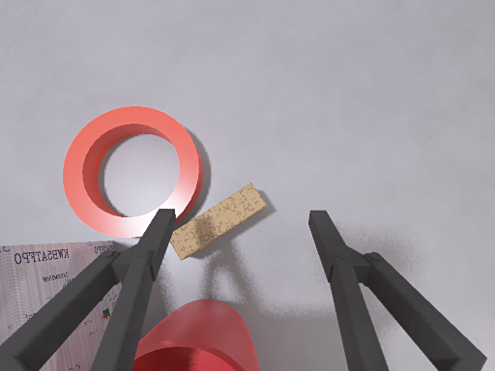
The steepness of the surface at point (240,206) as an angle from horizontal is 0 deg.
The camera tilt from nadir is 10 deg.
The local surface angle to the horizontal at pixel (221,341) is 90 deg.
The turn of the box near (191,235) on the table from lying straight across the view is 33 deg.
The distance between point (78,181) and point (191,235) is 10 centimeters.
